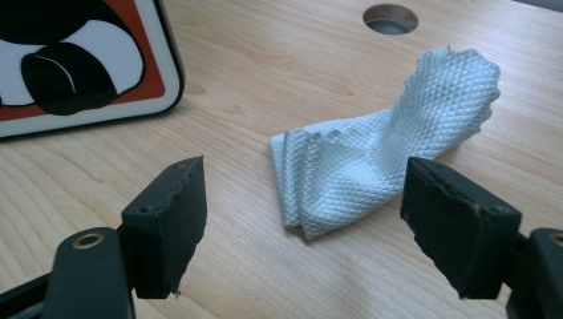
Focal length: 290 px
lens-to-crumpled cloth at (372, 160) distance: 161 mm
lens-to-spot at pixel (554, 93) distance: 205 mm
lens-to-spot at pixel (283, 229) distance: 159 mm
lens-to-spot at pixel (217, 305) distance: 140 mm
